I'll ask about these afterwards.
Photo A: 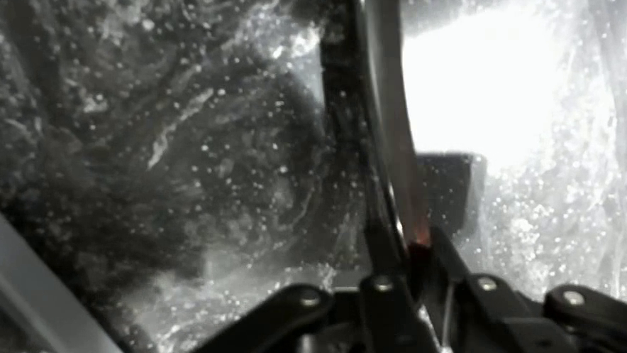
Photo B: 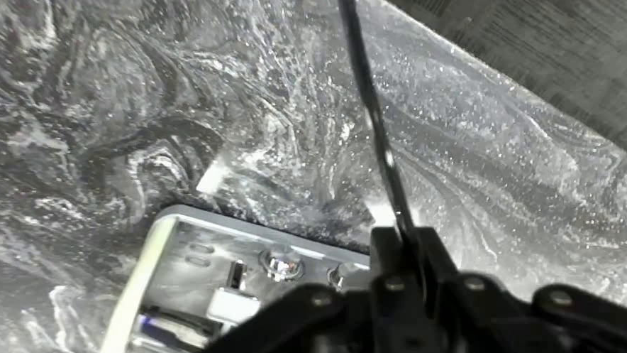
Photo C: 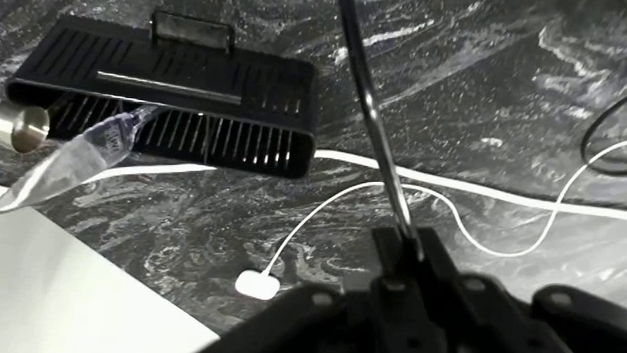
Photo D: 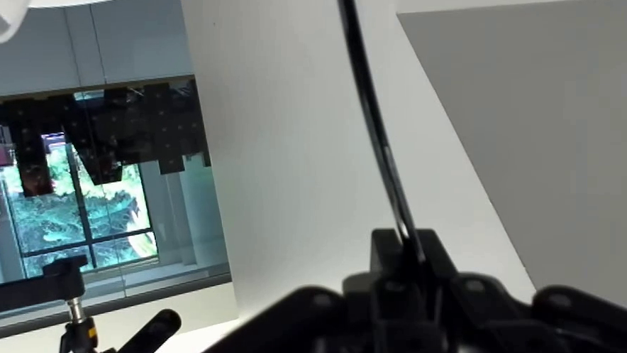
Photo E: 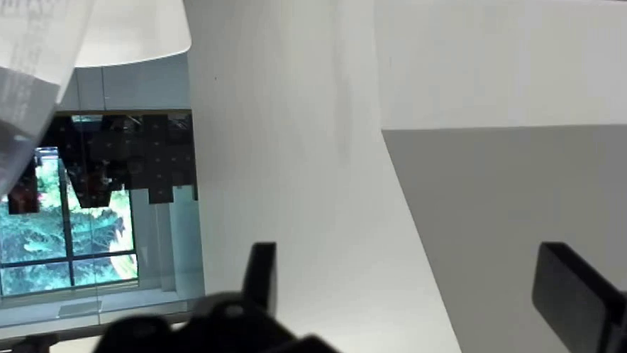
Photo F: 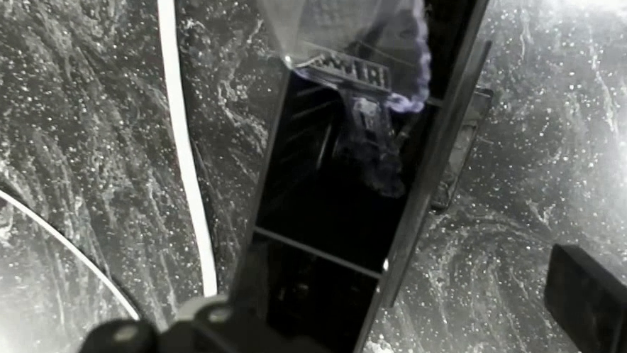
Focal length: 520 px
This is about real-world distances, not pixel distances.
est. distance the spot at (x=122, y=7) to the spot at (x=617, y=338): 0.330 m
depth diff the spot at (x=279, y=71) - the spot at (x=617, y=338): 0.193 m
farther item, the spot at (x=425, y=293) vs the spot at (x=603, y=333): The spot at (x=425, y=293)
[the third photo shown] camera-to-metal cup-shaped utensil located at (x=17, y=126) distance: 0.431 m
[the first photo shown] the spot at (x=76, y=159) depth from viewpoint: 0.154 m
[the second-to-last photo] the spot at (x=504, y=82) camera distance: 0.660 m
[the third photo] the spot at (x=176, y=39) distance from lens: 0.510 m
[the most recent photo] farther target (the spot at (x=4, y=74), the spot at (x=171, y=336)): The spot at (x=4, y=74)
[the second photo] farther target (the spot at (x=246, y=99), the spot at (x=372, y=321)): The spot at (x=246, y=99)
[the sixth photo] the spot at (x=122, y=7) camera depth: 0.343 m
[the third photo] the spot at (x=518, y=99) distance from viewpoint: 0.560 m
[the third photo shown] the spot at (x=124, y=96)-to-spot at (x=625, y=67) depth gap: 0.105 m
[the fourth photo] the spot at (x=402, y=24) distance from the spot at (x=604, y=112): 0.238 m
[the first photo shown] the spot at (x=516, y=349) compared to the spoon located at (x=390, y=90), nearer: The spot at (x=516, y=349)
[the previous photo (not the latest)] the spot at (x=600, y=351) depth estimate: 0.126 m
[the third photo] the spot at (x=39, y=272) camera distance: 1.195 m
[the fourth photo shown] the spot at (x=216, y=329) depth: 3.637 m
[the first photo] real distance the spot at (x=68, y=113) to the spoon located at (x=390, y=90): 0.092 m
